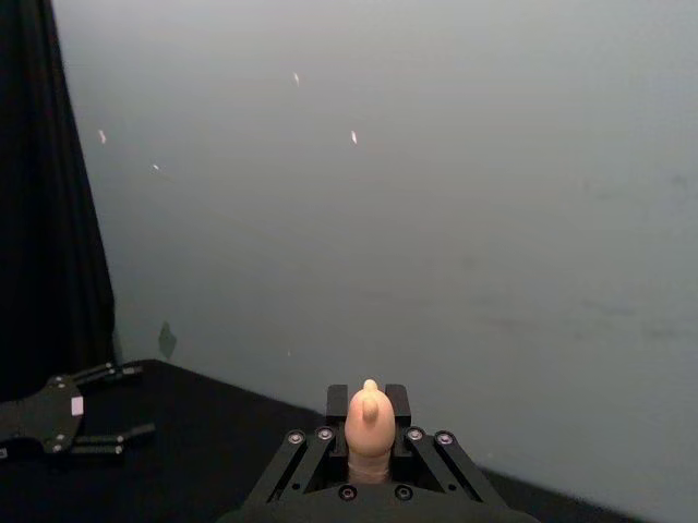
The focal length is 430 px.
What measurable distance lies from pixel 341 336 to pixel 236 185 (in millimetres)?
268

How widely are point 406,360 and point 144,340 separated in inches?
24.41

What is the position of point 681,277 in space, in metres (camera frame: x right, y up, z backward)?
(0.258, -0.012, -0.328)

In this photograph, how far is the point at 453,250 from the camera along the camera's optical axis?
17.23 inches

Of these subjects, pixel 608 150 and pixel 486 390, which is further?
pixel 486 390

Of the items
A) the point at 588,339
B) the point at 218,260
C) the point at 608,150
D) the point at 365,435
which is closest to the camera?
the point at 365,435

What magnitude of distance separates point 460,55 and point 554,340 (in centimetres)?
28.0

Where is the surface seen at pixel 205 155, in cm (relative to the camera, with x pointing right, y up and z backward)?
(-21.6, 16.3, -65.5)

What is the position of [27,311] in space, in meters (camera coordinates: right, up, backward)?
(-0.654, -0.101, -0.872)

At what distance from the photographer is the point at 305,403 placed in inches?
24.02

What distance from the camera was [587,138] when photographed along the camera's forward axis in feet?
1.151

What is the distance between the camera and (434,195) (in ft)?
1.445

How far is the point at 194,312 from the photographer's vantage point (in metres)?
0.747

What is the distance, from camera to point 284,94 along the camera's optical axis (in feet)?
1.769

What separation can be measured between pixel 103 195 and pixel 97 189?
0.077ft

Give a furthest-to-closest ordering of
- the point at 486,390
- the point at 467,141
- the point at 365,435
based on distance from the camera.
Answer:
the point at 486,390 → the point at 467,141 → the point at 365,435

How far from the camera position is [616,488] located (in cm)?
38.0

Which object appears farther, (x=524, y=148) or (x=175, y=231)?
(x=175, y=231)

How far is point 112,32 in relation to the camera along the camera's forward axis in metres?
0.758

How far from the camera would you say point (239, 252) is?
2.113 feet

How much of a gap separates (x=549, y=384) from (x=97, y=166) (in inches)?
35.57

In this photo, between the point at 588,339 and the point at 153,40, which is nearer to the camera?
the point at 588,339

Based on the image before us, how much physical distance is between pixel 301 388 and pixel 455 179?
365 millimetres
